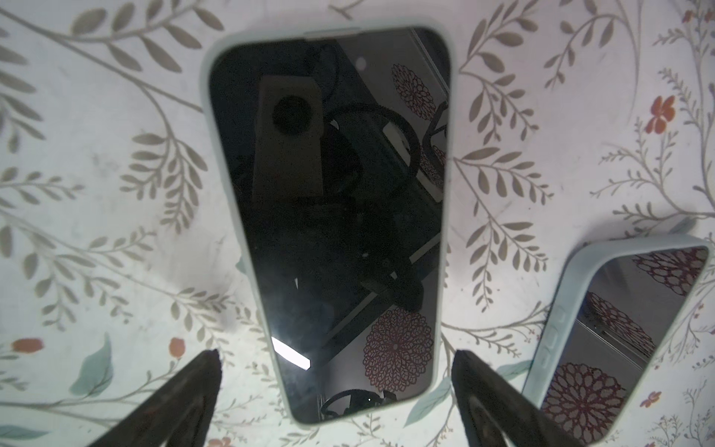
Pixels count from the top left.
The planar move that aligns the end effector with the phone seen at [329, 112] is 1 mm left and 81 mm up.
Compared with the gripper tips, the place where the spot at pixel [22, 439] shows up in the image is lower.
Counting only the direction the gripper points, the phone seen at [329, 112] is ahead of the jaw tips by 29 mm.
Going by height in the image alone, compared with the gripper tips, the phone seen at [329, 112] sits higher.
